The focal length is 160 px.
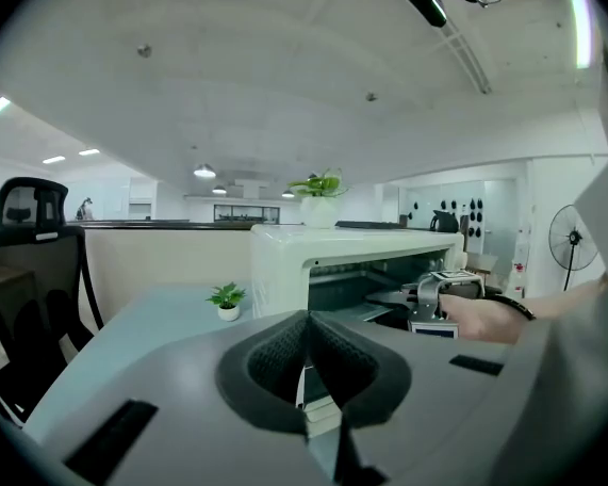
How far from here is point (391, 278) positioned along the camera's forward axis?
1.312 feet

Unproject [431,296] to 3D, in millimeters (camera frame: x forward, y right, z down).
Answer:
(178, 171, 75)

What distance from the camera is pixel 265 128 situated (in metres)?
3.399

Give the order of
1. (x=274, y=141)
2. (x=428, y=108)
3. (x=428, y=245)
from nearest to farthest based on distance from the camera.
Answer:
(x=428, y=245) → (x=428, y=108) → (x=274, y=141)

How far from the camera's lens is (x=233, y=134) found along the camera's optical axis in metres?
3.517

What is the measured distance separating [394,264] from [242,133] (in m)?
4.664

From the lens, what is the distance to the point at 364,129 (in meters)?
3.358

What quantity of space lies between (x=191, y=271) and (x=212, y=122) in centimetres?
406.5

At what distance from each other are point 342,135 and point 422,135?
2.052 metres

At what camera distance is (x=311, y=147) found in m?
4.336

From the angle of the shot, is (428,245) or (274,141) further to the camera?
(274,141)

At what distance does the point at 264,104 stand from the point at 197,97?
138.0 centimetres

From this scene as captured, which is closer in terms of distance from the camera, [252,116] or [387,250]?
[387,250]

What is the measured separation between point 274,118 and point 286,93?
832mm

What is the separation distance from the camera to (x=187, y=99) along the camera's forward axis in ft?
6.704

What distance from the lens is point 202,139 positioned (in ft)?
11.310

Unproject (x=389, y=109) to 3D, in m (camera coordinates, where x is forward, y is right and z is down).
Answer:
(2.527, 1.828, -2.831)

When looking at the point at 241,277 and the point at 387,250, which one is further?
the point at 241,277

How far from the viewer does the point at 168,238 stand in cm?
56.0

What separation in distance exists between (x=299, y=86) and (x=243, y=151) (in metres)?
2.898

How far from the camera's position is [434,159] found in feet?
7.504

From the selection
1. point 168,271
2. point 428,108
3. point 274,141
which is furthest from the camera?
point 274,141

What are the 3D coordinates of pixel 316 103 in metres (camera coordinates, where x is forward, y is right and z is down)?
(2.620, 0.257, -2.846)
